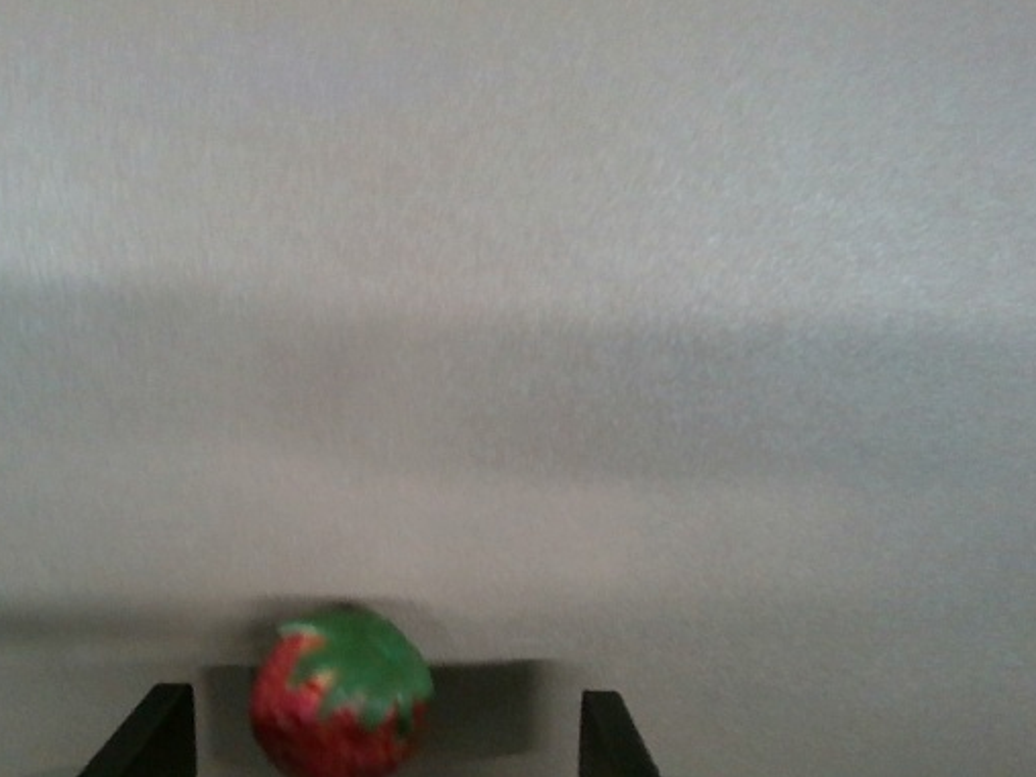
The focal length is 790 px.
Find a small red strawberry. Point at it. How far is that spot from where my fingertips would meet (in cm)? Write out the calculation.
Where the fingertips would meet: at (387, 745), depth ≈ 16.4 cm
Small red strawberry: at (341, 688), depth ≈ 13.7 cm
Ahead = object depth − fingertip depth = 13.7 − 16.4 = -2.7 cm
Right of the fingertips ≈ -0.6 cm
Down from the fingertips ≈ -2.0 cm
Total distance = √(ahead² + right² + down²) = √((-2.7)² + (-0.6)² + (-2.0)²) = 3.4 cm
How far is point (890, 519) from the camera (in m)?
0.160
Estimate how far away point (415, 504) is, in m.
0.153
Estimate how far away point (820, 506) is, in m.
0.159
